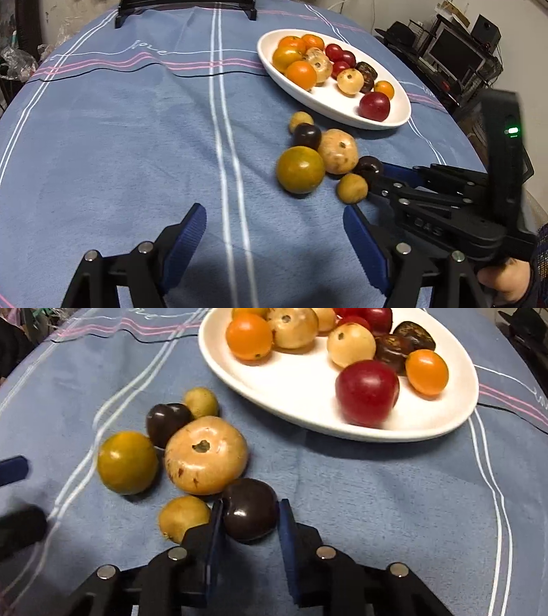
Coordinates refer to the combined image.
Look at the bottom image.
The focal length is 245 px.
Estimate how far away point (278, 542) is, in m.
0.117
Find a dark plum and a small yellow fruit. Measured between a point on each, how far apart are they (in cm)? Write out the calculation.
Dark plum: pixel (251, 510), depth ≈ 11.0 cm
Small yellow fruit: pixel (183, 517), depth ≈ 10.9 cm
Gap across the image ≈ 3.2 cm
Depth gap = 11.0 - 10.9 = 0.1 cm
Straight-line distance = √(gap across the image² + depth gap²) = √(3.2² + 0.1²) = 3.2 cm
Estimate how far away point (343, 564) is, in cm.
7.1
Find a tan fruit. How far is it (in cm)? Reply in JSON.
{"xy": [206, 455], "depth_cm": 12.4}
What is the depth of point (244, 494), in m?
0.114
